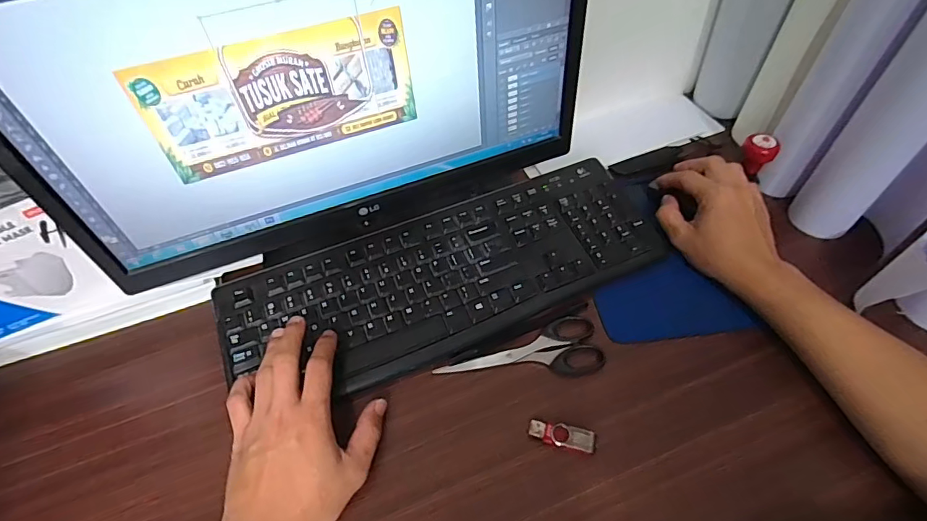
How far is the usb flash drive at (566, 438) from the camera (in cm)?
38.7
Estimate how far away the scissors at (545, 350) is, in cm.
43.3
